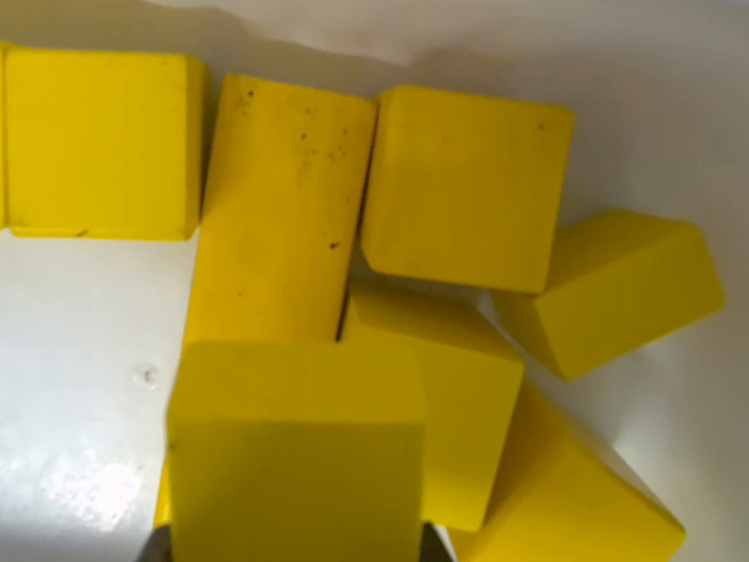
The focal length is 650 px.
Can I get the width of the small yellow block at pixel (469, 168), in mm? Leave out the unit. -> 32
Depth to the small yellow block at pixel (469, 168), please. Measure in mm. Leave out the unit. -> 109
